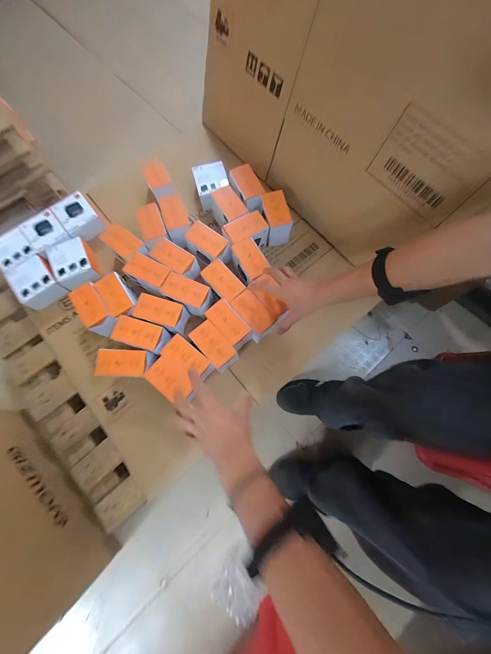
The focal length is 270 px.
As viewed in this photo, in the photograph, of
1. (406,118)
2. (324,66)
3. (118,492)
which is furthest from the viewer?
(324,66)

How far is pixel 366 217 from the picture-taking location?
2.290 ft

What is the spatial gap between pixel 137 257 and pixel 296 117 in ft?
1.79

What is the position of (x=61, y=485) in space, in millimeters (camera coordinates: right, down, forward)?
(-503, 434, 732)

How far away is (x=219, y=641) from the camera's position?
2.551ft

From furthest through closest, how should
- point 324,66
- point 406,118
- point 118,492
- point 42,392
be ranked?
point 324,66 > point 42,392 > point 118,492 > point 406,118

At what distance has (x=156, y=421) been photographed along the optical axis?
715 mm

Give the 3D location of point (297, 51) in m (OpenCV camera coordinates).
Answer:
(0.169, -0.896, 0.868)

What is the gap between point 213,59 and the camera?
2.693 feet

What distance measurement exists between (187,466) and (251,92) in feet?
3.47

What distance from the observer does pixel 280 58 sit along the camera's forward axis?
2.986 ft

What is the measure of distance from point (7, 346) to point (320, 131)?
3.402 ft

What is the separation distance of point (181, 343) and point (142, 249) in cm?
30.9

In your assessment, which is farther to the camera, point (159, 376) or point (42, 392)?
point (42, 392)

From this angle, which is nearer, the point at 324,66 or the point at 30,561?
the point at 30,561

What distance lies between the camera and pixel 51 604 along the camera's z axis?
1.669 feet

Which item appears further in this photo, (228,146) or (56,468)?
(228,146)

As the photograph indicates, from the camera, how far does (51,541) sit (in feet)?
1.97

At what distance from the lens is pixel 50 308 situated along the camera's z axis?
79.1 centimetres

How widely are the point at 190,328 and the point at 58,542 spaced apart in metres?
0.58

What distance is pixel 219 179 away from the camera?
2.727 feet

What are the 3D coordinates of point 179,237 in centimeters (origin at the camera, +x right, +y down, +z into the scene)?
(-19.0, -25.8, 76.9)

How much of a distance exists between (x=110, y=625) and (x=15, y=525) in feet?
1.46
